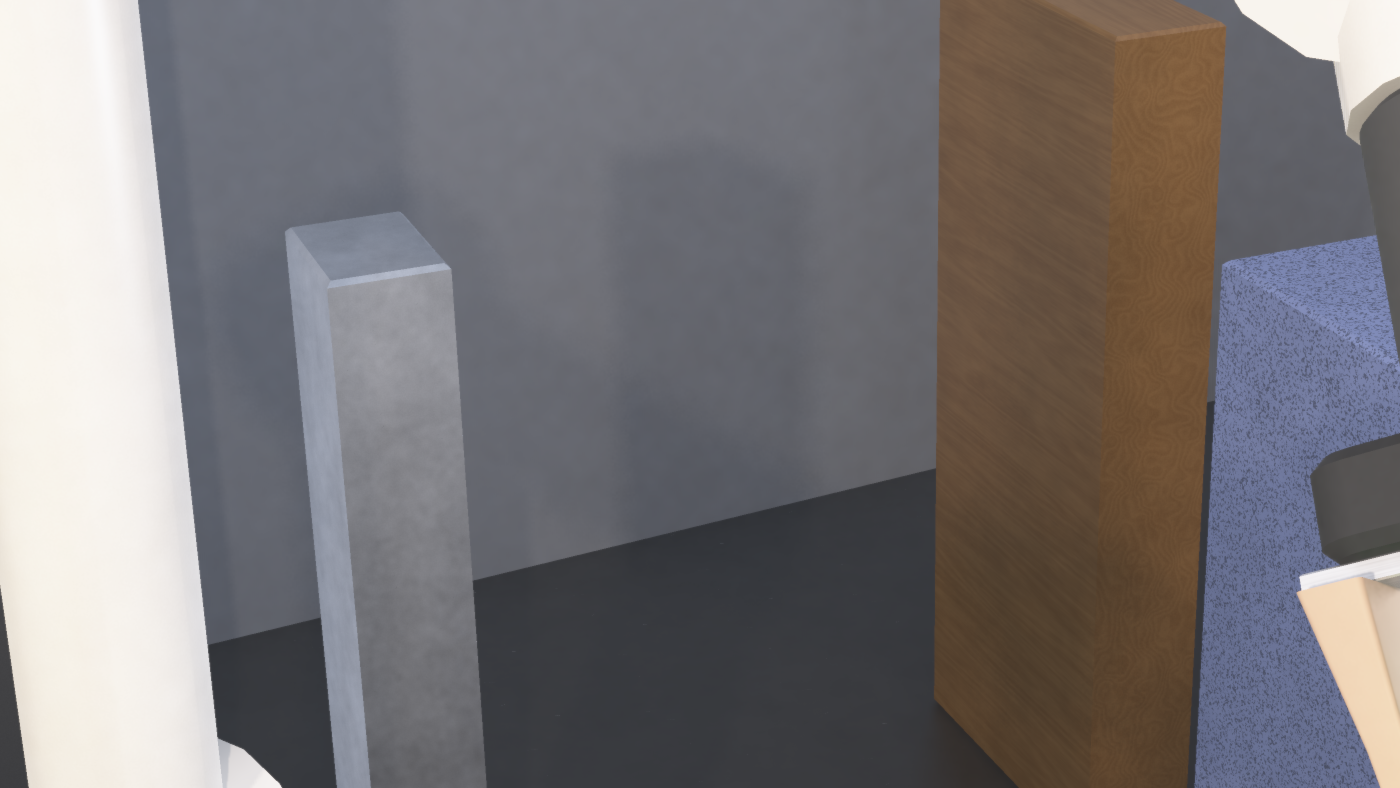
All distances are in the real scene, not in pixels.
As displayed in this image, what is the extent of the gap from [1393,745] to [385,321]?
4.522 feet

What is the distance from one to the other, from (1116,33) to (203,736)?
1.82m

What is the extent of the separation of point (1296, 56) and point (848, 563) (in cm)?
104.2

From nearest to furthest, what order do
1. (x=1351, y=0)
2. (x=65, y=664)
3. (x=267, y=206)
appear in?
(x=1351, y=0), (x=65, y=664), (x=267, y=206)

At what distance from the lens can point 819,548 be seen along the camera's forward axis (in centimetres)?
369.3

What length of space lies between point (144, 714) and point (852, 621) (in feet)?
8.56

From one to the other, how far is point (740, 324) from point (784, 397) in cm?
14.0

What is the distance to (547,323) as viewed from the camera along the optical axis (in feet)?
11.63

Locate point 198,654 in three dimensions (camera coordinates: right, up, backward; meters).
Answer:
(-0.175, -0.091, -0.937)

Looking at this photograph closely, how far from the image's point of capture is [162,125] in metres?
3.21

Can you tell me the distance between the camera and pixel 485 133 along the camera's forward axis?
134.23 inches

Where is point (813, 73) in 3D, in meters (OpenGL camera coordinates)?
(0.152, 0.429, -3.596)

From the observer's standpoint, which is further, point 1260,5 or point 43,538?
point 43,538

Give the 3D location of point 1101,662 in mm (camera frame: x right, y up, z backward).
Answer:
(429, -287, -2871)

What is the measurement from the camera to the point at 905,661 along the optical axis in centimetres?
339.4

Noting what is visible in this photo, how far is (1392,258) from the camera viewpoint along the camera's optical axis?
0.64 m

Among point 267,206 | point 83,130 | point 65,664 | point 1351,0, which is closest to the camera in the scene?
point 1351,0

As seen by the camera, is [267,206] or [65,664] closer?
[65,664]

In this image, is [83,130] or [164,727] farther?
[164,727]

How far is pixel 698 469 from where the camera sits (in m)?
3.73

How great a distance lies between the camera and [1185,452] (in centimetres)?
280.9

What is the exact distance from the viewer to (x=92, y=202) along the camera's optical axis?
33.43 inches

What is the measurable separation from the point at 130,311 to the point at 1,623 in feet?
4.68
